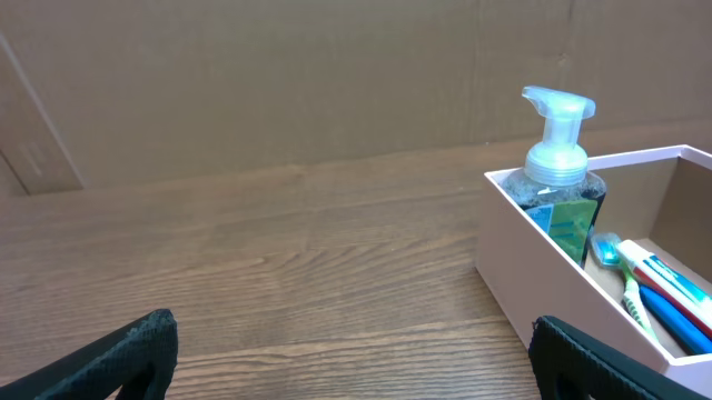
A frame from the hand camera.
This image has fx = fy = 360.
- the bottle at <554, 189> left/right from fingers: 14.4 centimeters right
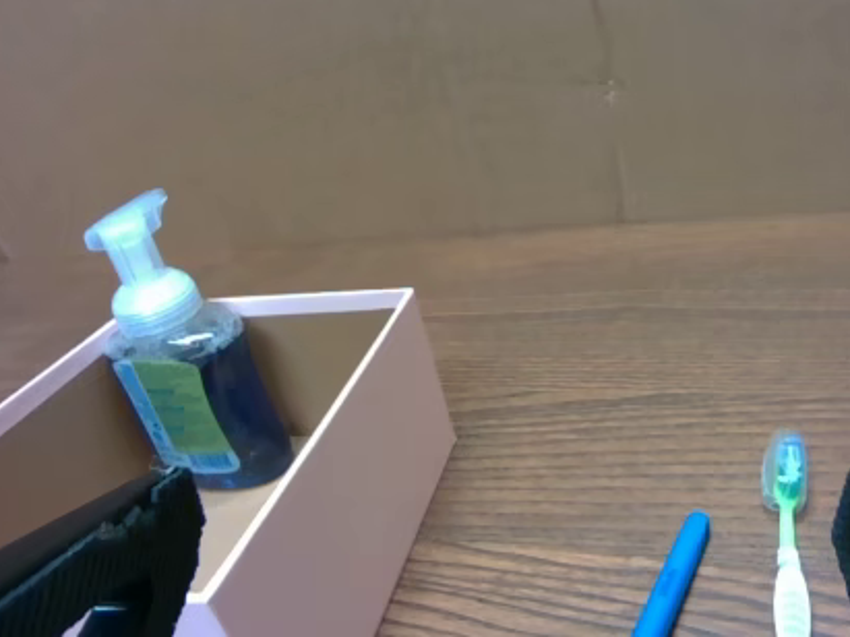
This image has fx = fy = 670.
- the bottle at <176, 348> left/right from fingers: 17.7 centimeters left
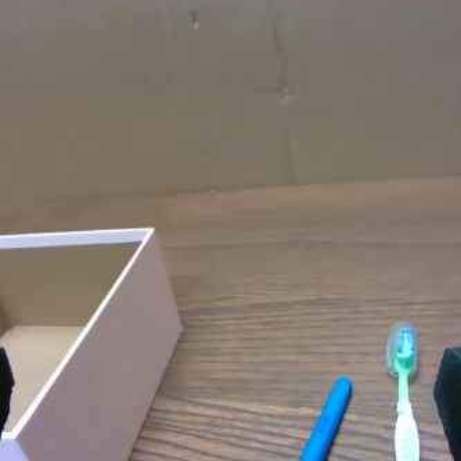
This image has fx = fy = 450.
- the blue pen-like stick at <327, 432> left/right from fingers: 6.6 centimeters right
